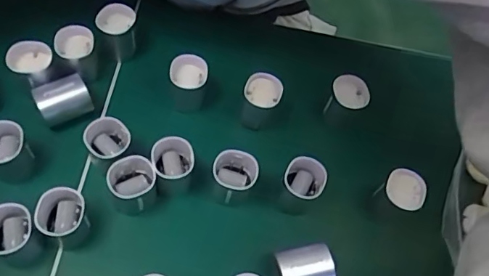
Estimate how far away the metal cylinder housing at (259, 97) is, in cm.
36.1
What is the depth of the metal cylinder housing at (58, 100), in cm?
34.3
